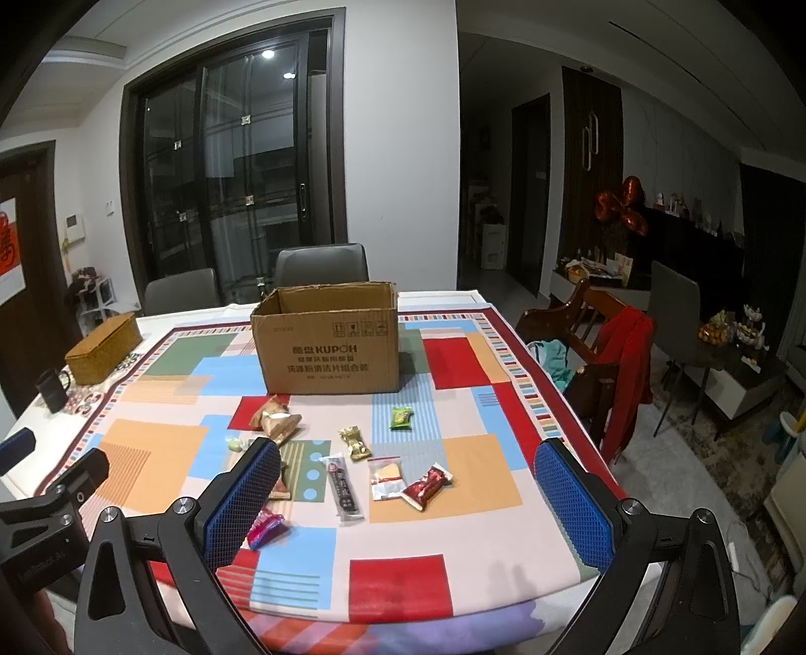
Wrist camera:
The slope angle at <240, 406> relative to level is 0 deg.
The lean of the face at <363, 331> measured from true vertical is 2 deg.
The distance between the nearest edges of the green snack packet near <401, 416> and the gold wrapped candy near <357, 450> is 1.9 inches.
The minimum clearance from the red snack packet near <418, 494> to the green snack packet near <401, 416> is 3.8 inches.
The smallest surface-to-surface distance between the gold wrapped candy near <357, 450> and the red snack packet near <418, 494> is 3.1 inches.
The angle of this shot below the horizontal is 26 deg.
